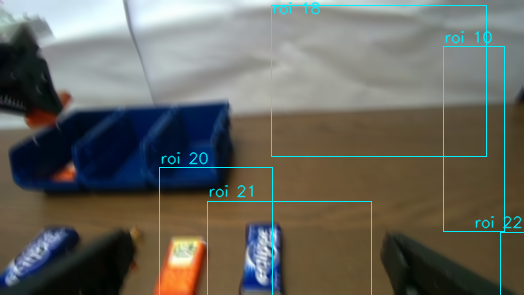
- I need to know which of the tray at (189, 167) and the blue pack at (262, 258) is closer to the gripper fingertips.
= blue pack
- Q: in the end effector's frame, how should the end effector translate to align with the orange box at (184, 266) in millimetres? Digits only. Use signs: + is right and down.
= (-78, +156)
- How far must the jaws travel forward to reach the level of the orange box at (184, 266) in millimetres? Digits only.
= 106
